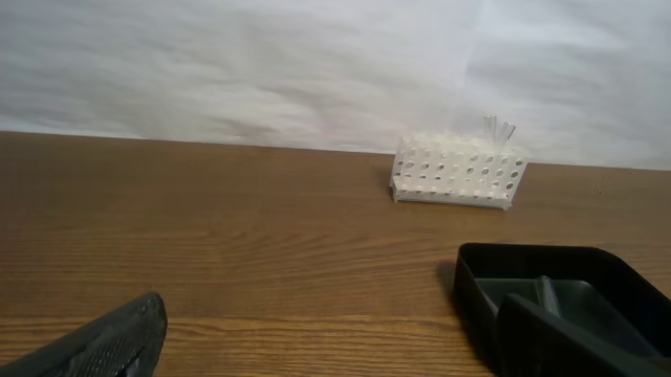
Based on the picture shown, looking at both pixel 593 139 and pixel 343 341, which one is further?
pixel 593 139

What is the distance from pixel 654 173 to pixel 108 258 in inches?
39.14

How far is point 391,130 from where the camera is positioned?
63.0 cm

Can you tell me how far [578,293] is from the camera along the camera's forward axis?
0.366 meters

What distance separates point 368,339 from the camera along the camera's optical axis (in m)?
0.296

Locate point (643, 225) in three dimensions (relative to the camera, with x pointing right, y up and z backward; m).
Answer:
(0.479, -0.055, -0.512)

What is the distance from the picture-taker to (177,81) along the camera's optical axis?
1.855ft

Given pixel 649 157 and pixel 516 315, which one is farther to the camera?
pixel 649 157

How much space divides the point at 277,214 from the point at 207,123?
26.5 centimetres

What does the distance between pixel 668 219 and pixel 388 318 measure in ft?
1.764

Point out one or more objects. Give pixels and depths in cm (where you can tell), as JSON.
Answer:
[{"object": "rack", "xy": [458, 174], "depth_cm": 48.6}, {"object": "tray", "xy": [477, 283]}]

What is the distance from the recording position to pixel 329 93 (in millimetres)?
590

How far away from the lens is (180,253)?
36.8 centimetres

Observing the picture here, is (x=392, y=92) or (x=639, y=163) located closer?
(x=392, y=92)

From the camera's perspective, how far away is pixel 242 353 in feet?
0.897

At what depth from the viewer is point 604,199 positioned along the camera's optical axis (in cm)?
57.6

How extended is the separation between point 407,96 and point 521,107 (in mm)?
219

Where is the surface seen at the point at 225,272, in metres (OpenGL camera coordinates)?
(-0.105, -0.086, -0.350)
